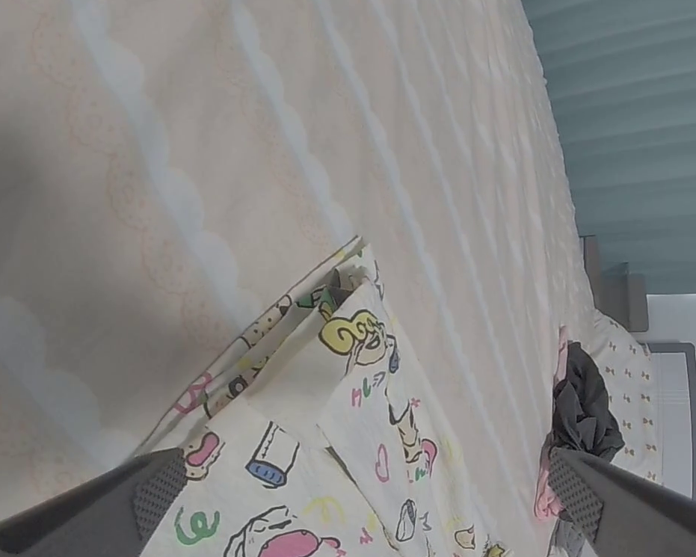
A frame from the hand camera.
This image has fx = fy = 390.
Distance between the point at (682, 89) and the point at (386, 280) please
In centimeters, please.
142.4 cm.
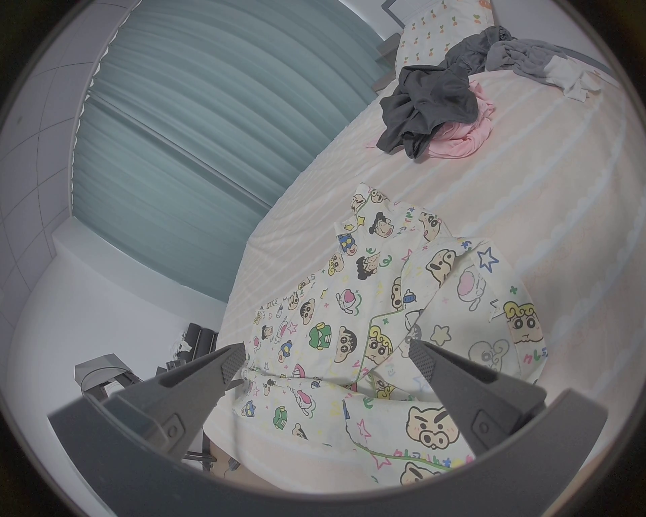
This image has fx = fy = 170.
Distance between the point at (380, 204) and the point at (228, 228) please
In centimeters, please.
164.1 cm.
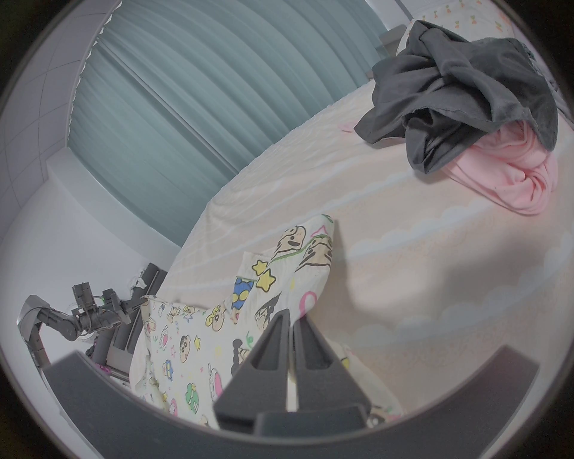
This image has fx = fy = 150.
Distance between the point at (372, 348) and the point at (358, 306) please
In centimeters, please.
3.2 cm.
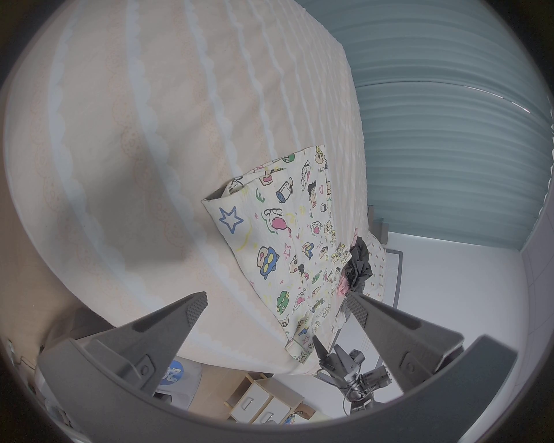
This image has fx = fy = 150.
Distance between the point at (211, 323) and the point at (396, 300) please
In centimeters, please.
159.4 cm.
